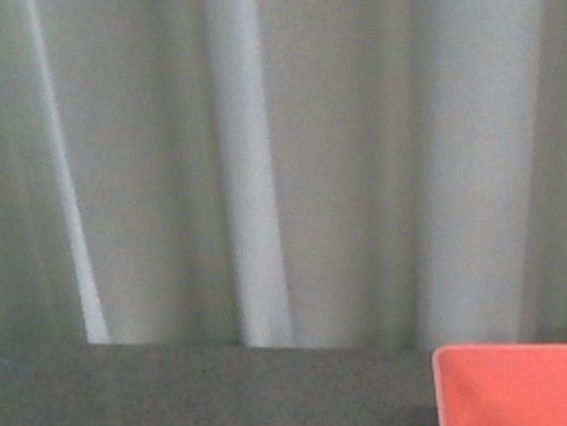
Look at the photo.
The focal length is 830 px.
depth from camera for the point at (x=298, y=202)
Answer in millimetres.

649mm.

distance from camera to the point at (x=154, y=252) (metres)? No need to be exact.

0.71m.

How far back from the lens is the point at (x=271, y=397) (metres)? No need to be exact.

0.63m.

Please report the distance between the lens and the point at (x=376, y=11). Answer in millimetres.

611mm.

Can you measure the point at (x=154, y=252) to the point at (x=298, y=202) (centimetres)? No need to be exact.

14cm.

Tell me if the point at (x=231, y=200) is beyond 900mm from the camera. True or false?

False.

